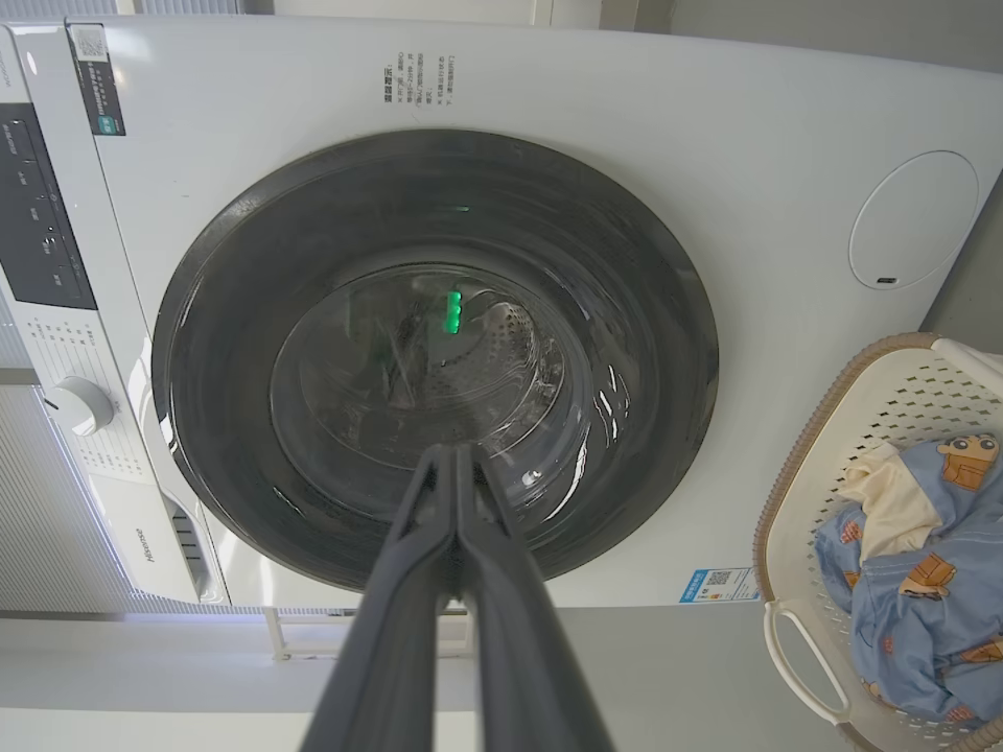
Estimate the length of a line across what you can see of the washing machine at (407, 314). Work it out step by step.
Physical size ≈ 74.6 cm
Edge pixels: (9, 305), (917, 327)
Apparent size = √((917 - 9)² + (327 - 305)²) = 908 px
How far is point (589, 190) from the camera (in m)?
0.314
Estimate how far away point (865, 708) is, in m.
0.368
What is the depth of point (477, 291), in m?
0.425
